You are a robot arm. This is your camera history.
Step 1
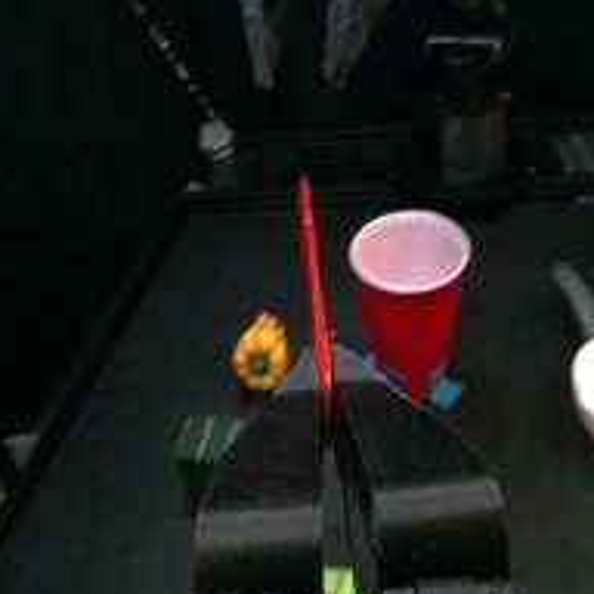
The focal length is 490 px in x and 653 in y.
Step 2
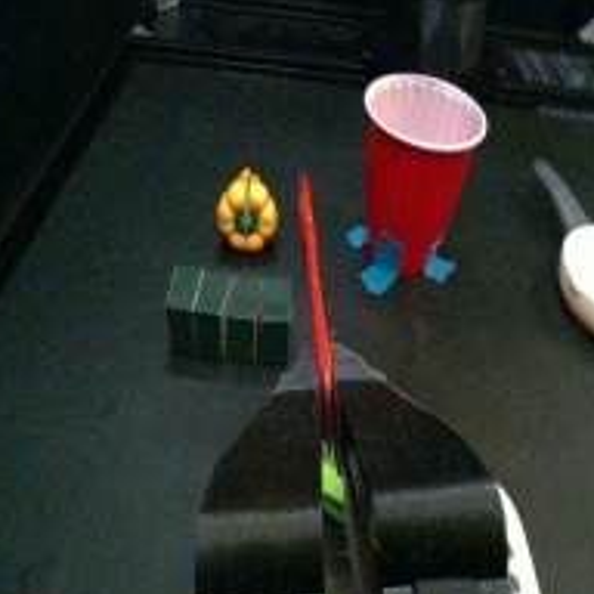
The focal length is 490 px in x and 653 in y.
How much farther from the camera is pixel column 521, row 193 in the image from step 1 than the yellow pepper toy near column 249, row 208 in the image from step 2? 212 millimeters
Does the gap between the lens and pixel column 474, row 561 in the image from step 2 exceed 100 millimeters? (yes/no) no
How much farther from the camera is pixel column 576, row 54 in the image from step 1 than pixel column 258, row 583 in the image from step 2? 668 millimeters
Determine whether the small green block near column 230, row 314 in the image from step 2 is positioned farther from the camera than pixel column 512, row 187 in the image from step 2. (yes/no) no
